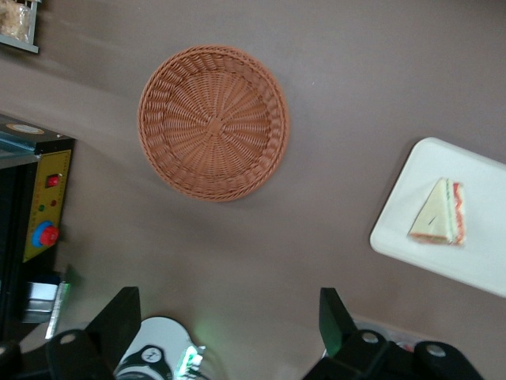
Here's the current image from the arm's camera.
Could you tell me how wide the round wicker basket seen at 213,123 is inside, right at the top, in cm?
27.3 cm

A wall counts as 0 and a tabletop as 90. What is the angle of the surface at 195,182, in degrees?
42 degrees

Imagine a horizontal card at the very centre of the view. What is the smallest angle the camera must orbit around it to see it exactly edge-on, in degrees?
76 degrees

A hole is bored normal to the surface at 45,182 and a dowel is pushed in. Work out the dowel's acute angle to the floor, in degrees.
2 degrees

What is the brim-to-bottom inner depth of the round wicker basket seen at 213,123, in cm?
4.3 cm

